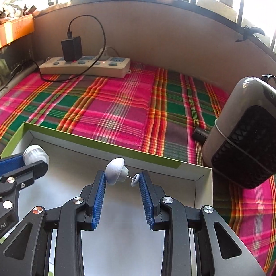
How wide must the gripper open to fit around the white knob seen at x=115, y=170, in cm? Approx. 1.9 centimeters
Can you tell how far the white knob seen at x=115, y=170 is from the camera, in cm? Approx. 11.1 centimeters
